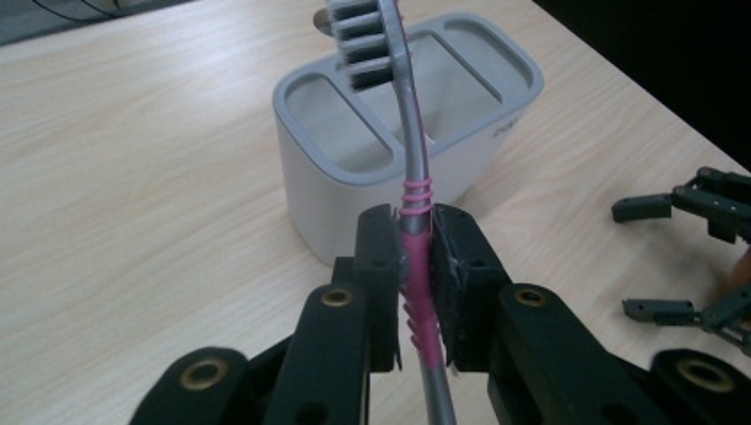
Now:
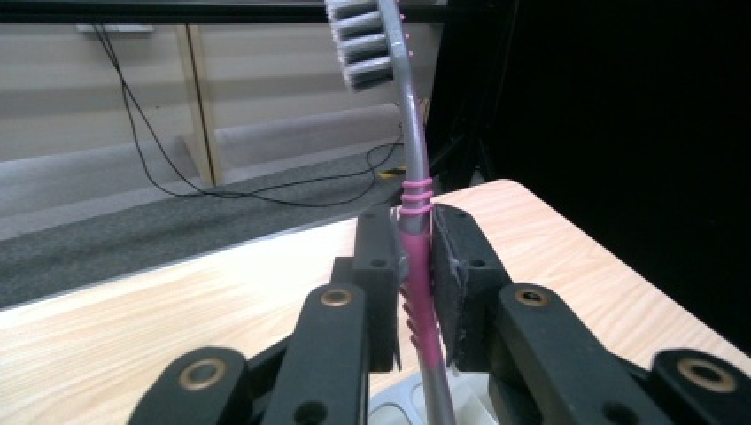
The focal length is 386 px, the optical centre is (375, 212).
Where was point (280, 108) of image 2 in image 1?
out of view
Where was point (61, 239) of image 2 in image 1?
out of view
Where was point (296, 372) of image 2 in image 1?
on the gripper
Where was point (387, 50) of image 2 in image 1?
on the gripper
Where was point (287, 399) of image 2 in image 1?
on the gripper
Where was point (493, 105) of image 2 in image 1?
out of view
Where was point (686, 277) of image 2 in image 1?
hidden
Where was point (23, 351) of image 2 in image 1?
out of view
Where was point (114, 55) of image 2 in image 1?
out of view
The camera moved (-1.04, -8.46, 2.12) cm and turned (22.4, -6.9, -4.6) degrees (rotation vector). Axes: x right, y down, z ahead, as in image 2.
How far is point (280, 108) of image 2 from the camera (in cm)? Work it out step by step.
In image 1: out of view, so can't triangulate
Depth by eye: about 149.8 cm
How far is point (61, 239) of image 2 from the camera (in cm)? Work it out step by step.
In image 1: out of view, so can't triangulate
Depth by eye: about 124.8 cm
